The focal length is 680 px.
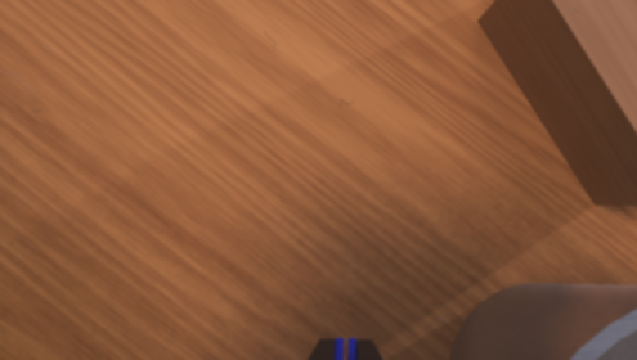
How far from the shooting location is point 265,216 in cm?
21.0

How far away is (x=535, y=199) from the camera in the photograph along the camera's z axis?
21.1 centimetres

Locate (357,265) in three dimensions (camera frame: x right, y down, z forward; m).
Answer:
(0.012, 0.026, 0.210)

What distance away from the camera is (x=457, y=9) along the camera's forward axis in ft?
0.698

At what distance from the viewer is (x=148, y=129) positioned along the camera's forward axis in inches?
8.31

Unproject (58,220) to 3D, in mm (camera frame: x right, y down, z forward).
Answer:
(-77, 12, 210)

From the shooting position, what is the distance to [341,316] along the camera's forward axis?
0.687ft

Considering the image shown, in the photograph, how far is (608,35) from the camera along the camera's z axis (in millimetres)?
159

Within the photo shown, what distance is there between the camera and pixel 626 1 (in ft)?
0.523

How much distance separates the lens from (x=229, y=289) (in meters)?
0.210

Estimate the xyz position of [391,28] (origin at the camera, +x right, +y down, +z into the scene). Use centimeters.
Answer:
(2.3, -4.8, 21.2)

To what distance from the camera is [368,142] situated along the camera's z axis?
0.211 metres
